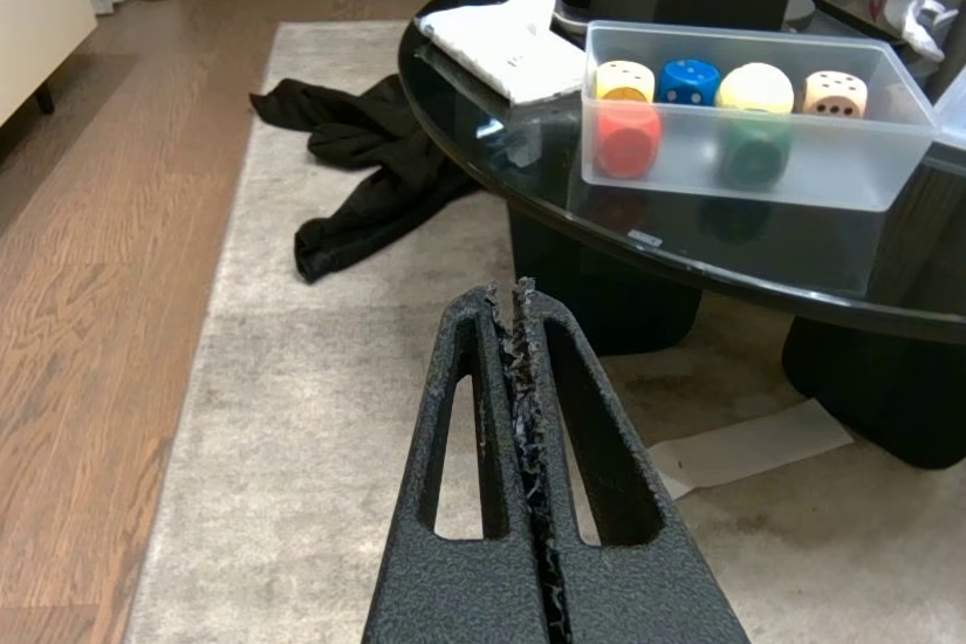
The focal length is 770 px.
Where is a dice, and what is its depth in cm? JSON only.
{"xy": [833, 88], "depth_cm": 64.4}
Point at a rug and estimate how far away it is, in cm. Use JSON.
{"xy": [931, 621], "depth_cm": 77.8}
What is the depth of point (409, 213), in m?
1.297
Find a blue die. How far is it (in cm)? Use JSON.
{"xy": [692, 80], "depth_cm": 65.4}
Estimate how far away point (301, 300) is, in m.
1.164
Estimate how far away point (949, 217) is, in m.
0.600
